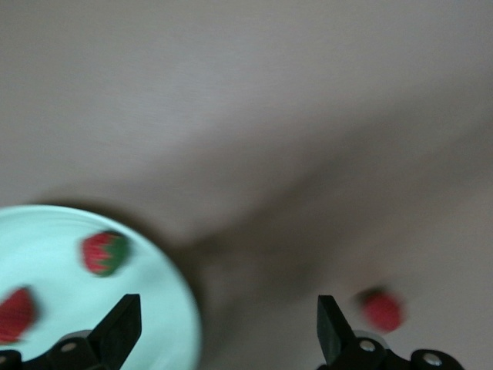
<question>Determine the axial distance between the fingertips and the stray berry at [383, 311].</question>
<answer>2.9 inches</answer>
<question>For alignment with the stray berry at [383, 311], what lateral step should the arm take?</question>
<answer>4.7 inches right</answer>
